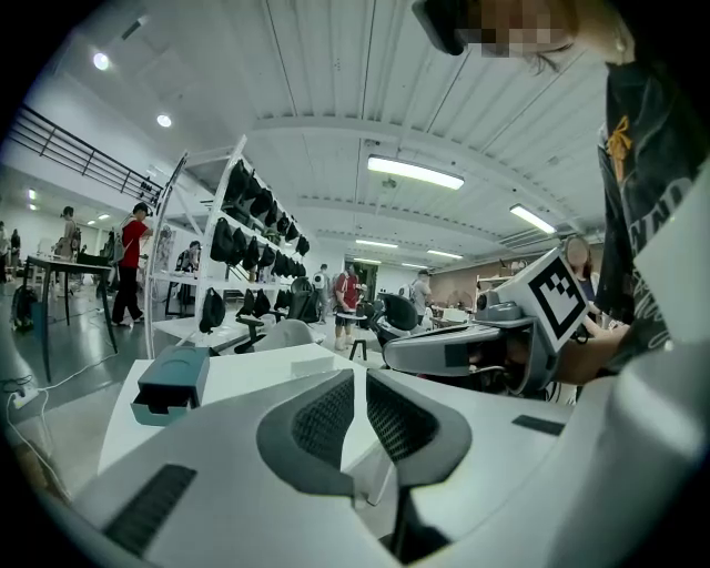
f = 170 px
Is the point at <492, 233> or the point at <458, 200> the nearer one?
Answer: the point at <458, 200>
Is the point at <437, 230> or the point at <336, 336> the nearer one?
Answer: the point at <336, 336>
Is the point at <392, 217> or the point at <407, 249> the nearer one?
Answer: the point at <392, 217>
